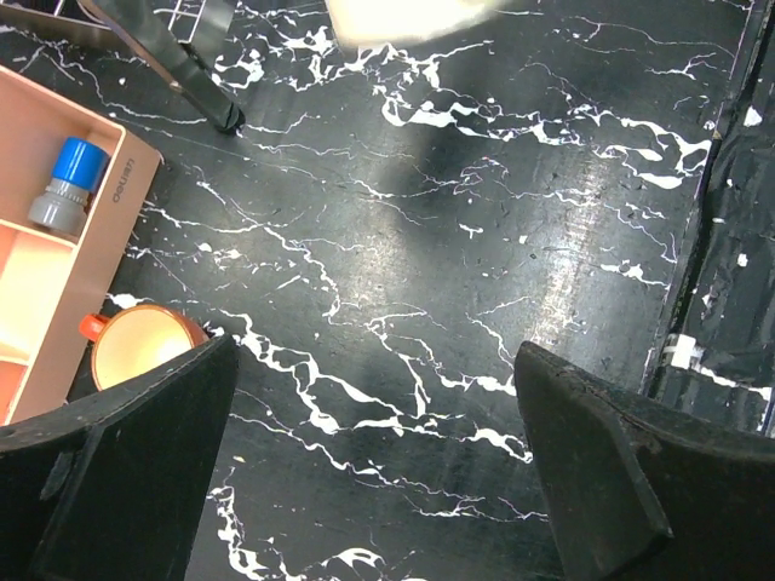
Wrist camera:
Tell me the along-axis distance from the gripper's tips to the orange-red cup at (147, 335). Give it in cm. 8 centimetres
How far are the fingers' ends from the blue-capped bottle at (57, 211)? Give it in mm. 281 millimetres
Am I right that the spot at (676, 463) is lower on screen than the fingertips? yes
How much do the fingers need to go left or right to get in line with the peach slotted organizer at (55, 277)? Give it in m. left 0.22 metres
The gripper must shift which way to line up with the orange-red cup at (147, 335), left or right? left
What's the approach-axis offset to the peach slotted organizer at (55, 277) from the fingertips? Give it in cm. 13 centimetres
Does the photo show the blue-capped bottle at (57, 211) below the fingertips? no
